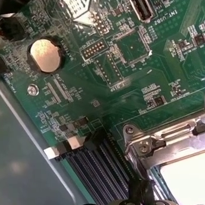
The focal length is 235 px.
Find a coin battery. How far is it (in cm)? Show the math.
Position in the image: (45, 55)
Edge pixels: (34, 43), (59, 68)
Apparent span = √((59 − 34)² + (68 − 43)²) = 35 px
Actual span ≈ 2.1 cm
Distance = focal length × actual span ÷ apparent span = 235 × 2.1 ÷ 35 = 14.1 cm
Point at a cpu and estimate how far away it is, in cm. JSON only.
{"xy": [199, 174], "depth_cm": 14.7}
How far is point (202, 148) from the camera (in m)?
0.140
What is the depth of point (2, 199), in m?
0.130
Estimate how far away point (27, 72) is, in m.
0.154
